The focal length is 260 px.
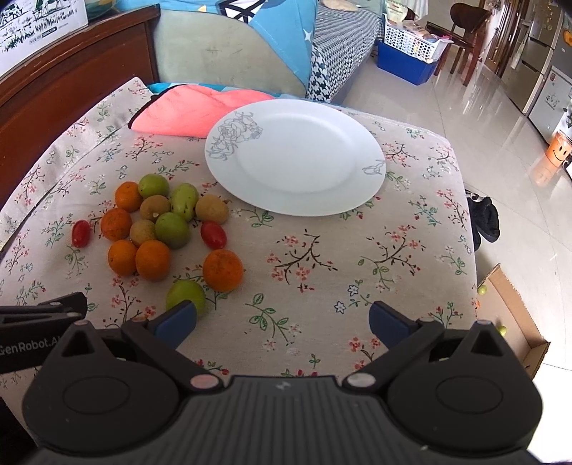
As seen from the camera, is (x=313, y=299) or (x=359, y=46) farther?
(x=359, y=46)

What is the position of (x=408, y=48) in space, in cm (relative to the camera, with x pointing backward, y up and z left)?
(-118.6, 118.3, -78.2)

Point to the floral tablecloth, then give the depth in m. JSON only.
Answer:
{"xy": [357, 271], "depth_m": 0.220}

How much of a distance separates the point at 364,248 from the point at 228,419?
211 millimetres

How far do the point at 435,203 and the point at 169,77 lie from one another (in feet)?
1.777

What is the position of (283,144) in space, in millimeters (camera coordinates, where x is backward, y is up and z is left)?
(-301, 114, -2)

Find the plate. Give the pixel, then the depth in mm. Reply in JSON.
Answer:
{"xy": [296, 157], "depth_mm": 290}

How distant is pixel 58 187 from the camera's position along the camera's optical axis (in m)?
0.265

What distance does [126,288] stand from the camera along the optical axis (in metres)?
0.197

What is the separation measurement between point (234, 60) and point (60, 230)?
389mm

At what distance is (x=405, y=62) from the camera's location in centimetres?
127.4

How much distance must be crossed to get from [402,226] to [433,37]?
5.472 feet

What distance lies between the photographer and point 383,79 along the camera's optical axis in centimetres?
131.2

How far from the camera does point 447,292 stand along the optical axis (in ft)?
0.705

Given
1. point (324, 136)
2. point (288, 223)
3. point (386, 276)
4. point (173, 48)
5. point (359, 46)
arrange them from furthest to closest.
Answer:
point (359, 46) > point (173, 48) > point (324, 136) > point (288, 223) > point (386, 276)

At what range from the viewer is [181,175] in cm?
27.3

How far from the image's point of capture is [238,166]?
0.883ft

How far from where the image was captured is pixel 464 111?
1264 millimetres

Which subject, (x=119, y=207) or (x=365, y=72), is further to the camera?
(x=365, y=72)
